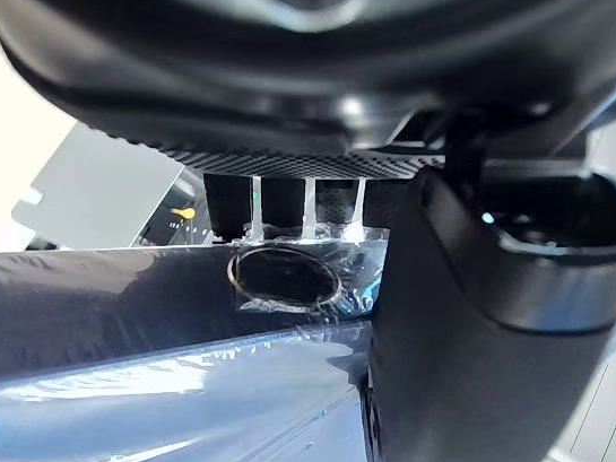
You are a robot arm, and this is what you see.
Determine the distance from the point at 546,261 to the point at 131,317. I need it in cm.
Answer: 7.5 centimetres
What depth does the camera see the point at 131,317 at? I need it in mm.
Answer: 72 millimetres
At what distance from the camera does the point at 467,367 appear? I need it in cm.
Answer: 4.7 centimetres
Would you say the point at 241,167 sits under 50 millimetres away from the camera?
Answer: Nope
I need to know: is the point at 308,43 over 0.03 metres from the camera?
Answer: Yep
